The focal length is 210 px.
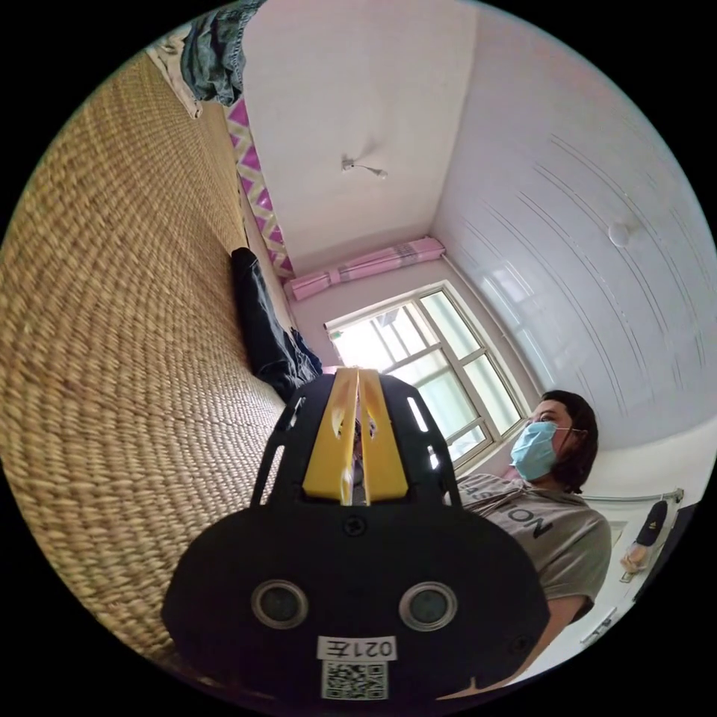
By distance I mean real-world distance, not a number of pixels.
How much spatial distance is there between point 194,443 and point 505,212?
2491 mm

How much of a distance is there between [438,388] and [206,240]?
2391 mm

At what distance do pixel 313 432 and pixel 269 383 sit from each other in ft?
0.709

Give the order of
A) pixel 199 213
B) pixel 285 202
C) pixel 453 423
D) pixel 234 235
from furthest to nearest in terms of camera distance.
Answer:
pixel 453 423, pixel 285 202, pixel 234 235, pixel 199 213

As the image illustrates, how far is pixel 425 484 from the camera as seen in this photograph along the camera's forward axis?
0.060 m

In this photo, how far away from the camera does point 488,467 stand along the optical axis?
189.4cm

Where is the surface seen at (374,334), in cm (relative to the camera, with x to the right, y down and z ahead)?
(14.3, -33.4, 244.2)

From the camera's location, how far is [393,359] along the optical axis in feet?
7.718

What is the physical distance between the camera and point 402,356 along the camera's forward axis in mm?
2374

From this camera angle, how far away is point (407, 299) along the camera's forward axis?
256.0cm

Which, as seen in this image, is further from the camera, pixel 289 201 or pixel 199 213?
pixel 289 201

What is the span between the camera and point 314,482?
62 mm

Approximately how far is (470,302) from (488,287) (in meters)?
0.317

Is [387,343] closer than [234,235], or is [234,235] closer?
[234,235]

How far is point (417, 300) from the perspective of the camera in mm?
2580

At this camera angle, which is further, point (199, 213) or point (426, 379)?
point (426, 379)

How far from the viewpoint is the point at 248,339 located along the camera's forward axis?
236 millimetres

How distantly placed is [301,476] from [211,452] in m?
0.072

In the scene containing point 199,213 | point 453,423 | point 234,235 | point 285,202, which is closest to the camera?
point 199,213

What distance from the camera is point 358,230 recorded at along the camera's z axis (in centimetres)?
218.8

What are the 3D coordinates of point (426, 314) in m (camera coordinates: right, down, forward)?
(0.811, -0.600, 2.518)

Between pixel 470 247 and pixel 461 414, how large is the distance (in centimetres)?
201.7

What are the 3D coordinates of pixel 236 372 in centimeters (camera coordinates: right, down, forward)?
(-12.0, 0.9, 17.8)
